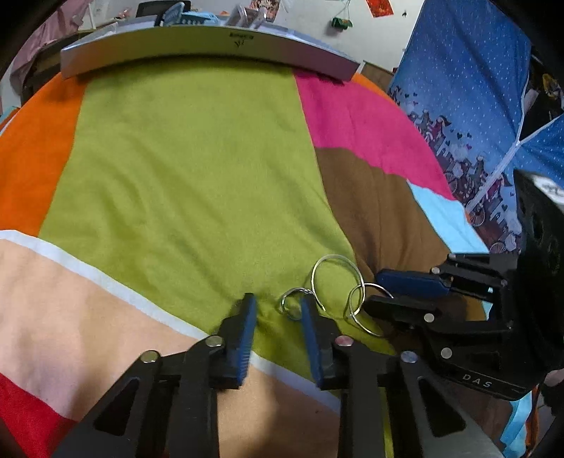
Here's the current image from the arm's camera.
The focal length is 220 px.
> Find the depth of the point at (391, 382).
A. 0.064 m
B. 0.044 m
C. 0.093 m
A. 0.064 m
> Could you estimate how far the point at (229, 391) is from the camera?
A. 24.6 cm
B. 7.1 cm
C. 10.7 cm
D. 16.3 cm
B. 7.1 cm
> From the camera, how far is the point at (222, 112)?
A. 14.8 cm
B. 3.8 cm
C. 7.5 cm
A. 14.8 cm
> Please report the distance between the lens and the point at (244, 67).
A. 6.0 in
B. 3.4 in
A. 6.0 in
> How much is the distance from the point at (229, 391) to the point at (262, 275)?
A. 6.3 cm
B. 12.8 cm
A. 6.3 cm
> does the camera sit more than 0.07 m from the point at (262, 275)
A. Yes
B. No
A. Yes
